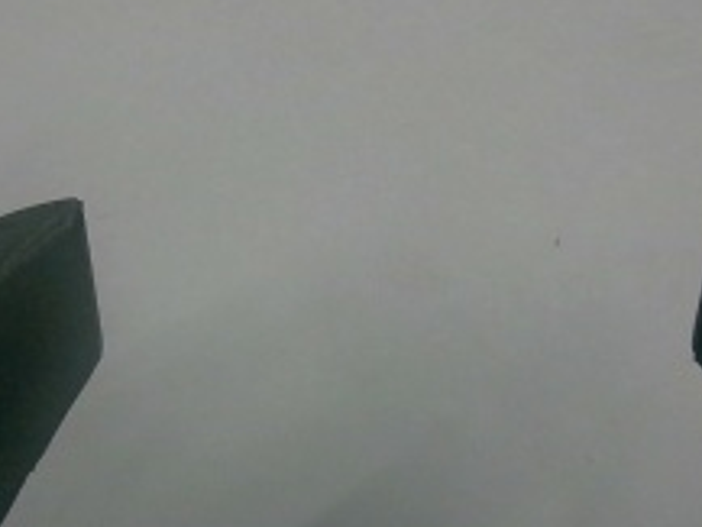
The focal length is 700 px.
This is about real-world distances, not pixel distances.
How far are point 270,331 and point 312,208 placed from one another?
0.039 meters

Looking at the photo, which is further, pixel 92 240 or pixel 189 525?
pixel 92 240

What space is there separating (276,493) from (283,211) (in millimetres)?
75

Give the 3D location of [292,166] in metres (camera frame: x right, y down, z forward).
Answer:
(-0.016, -0.027, 0.194)

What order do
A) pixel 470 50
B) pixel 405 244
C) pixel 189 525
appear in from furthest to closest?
pixel 470 50, pixel 405 244, pixel 189 525

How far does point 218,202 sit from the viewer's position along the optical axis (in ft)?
0.605

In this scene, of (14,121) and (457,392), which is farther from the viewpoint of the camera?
(14,121)

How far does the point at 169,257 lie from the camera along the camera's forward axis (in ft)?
0.564

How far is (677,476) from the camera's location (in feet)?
0.443

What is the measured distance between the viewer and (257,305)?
162mm

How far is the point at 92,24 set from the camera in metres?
0.243

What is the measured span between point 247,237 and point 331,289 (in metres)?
0.027

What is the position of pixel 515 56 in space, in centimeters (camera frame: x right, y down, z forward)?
(5.4, -6.8, 22.9)

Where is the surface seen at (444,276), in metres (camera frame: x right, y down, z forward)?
(0.022, 0.003, 0.168)

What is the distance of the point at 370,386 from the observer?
0.486 feet

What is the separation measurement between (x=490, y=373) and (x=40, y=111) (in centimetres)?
15.3

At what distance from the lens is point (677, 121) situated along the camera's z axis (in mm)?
207

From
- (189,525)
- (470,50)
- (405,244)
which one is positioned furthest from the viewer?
(470,50)

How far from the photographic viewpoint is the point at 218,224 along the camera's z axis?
179 millimetres

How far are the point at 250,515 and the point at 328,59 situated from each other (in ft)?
0.492

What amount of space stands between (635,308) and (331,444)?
77mm

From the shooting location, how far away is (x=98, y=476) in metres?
0.135

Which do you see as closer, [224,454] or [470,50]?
[224,454]
